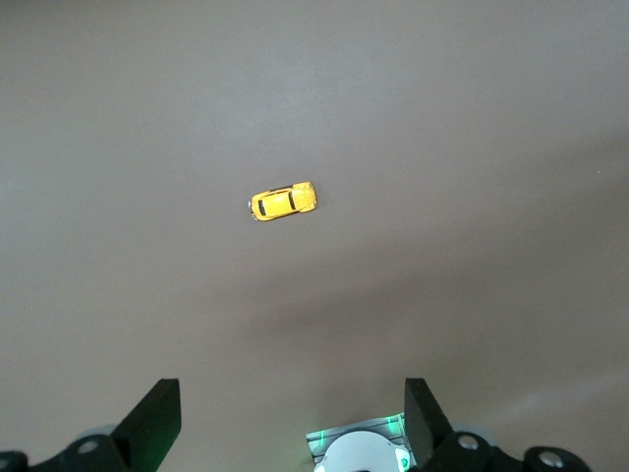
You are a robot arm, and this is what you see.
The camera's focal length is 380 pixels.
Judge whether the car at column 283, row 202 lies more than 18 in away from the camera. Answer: Yes.
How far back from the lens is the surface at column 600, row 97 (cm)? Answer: 60.1 cm.
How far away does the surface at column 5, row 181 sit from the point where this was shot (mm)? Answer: 631 mm.
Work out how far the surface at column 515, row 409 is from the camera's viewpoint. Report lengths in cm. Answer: 71.7 cm.
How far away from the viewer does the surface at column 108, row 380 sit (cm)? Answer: 70.7 cm.
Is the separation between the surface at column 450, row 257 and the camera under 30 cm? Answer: No.
